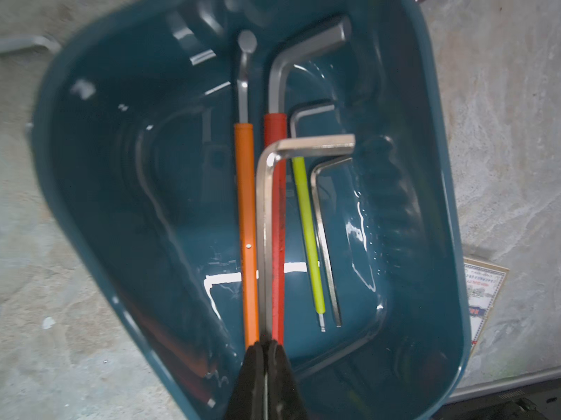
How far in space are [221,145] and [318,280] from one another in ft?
0.388

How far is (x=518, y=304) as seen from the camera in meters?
0.251

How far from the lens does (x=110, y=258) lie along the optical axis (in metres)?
0.100

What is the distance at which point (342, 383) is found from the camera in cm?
19.4

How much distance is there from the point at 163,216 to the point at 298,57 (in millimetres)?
121

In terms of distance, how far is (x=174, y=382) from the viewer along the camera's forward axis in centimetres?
11.0

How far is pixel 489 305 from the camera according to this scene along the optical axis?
9.04 inches

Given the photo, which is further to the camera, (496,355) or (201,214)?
(496,355)

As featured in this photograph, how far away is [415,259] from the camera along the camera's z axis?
0.521ft

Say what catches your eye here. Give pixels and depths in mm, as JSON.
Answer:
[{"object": "red-sleeved hex key", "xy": [274, 125], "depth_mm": 144}, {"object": "orange-sleeved hex key", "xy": [245, 217], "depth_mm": 156}, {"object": "yellow-green-sleeved hex key", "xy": [308, 232], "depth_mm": 174}]

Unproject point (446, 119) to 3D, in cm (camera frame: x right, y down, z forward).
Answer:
(12.8, -6.5, 18.8)

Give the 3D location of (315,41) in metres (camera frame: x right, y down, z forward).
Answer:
(0.017, -0.080, 0.120)

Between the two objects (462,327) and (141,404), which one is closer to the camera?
(462,327)

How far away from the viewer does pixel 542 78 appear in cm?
19.9

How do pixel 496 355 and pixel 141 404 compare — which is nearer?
pixel 141 404

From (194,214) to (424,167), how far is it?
139 millimetres

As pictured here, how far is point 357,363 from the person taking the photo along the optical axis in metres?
0.203

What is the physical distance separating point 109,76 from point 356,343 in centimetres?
24.3
